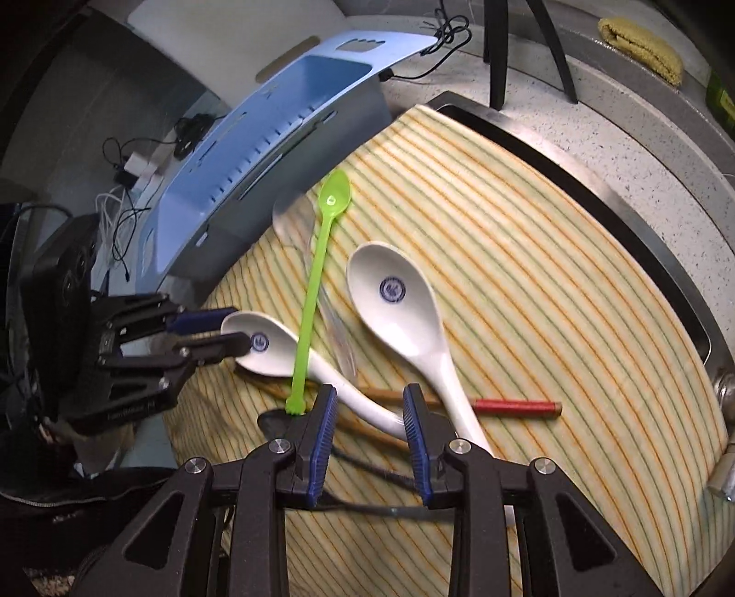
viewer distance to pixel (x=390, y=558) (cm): 13.0
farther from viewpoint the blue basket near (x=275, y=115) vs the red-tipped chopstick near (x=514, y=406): blue basket
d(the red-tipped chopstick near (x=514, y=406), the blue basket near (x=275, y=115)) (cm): 38.2
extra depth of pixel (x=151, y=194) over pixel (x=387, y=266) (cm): 33.1
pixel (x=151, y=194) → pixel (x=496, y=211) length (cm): 72.9
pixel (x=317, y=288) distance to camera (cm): 18.1
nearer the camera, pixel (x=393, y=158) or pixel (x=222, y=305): pixel (x=393, y=158)
